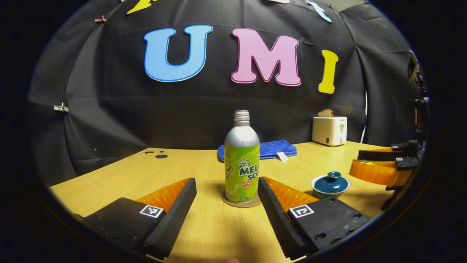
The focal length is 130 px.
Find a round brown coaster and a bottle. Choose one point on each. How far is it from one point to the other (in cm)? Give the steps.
Round brown coaster: pixel (256, 201), depth ≈ 20.7 cm
Bottle: pixel (241, 142), depth ≈ 20.2 cm
Offset in the image plane ≈ 14.4 cm
Depth offset = 20.7 - 20.2 = 0.5 cm
Distance = √(offset in the image plane² + depth offset²) = √(14.4² + 0.5²) = 14.4 cm
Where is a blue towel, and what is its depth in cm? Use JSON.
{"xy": [279, 145], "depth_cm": 57.3}
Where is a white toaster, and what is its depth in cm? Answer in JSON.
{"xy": [329, 126], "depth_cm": 55.9}
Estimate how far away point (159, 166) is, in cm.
40.8
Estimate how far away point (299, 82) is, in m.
0.578
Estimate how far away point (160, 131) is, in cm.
57.0
